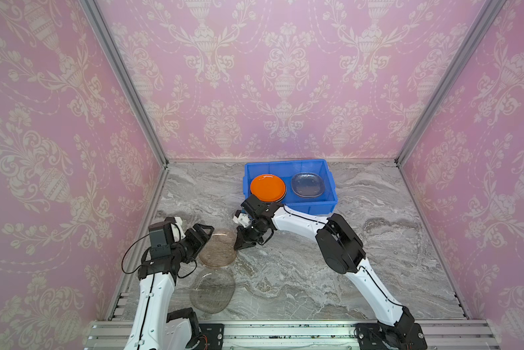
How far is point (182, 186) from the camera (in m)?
1.14
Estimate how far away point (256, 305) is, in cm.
81.7
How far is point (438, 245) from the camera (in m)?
1.00
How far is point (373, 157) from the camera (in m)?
1.27
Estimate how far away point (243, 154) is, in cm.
125.6
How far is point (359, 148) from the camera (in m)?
1.22
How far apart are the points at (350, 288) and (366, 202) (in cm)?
39.1
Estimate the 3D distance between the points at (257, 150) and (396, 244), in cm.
73.3
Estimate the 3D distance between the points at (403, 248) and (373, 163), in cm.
45.6
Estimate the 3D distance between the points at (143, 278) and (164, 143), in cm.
79.9
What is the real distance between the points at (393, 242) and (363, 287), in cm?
40.3
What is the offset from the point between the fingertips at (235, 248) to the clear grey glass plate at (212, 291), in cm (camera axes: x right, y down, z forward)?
-6.5, 12.4, -9.0
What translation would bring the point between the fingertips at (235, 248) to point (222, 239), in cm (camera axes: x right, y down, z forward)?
-5.5, -2.5, 3.5
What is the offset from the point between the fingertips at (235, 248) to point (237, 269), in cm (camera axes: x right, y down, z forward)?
1.2, 6.5, -4.4
